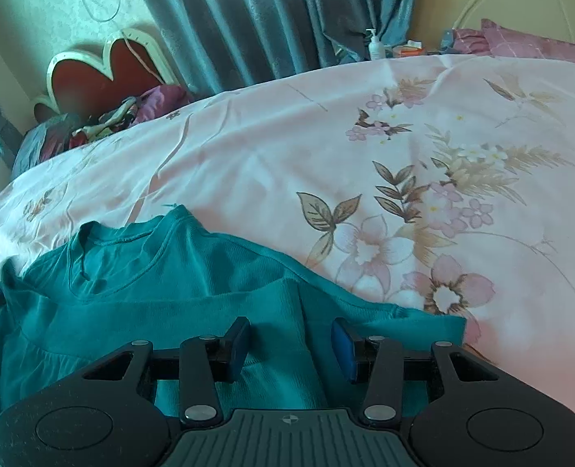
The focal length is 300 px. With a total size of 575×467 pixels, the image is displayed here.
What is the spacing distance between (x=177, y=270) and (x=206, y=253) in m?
0.03

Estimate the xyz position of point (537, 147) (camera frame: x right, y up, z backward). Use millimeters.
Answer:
(197, 72, -174)

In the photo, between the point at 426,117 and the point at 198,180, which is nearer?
the point at 426,117

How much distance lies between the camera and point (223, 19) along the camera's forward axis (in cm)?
109.5

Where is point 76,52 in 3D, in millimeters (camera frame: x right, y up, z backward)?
(-1264, 1114, -1264)

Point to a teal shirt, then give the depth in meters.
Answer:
(176, 279), 0.202 meters

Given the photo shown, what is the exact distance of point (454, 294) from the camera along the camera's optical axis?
14.3 centimetres

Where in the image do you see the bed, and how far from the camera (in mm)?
(250, 161), 269 mm

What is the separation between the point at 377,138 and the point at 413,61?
0.487 ft

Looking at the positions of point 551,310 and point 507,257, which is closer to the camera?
point 551,310

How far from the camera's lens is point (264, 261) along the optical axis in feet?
0.63

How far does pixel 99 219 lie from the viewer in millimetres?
306

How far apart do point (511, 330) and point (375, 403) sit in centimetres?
11.2

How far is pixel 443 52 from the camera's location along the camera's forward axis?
0.97 meters

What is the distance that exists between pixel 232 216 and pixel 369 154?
0.12m

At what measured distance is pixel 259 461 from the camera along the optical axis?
0.138 feet

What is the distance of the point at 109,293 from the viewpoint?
218 mm

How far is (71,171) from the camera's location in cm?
43.1

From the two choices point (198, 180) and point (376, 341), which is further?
point (198, 180)
